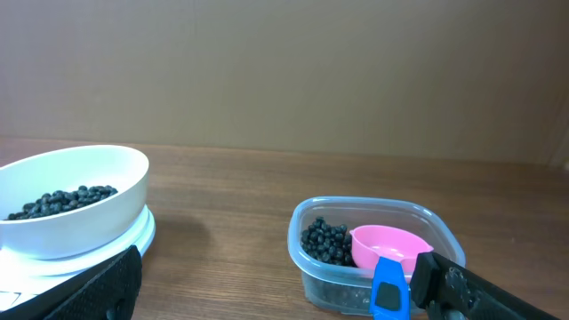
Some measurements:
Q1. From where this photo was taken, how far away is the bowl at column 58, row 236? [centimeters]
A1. 25.8 centimeters

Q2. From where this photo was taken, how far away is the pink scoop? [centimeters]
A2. 31.7 centimeters

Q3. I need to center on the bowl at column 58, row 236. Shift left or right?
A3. Left

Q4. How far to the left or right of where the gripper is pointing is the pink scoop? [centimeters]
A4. Right: 10.6 centimeters

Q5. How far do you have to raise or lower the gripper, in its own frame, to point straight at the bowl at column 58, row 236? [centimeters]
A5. Down: 9.9 centimeters

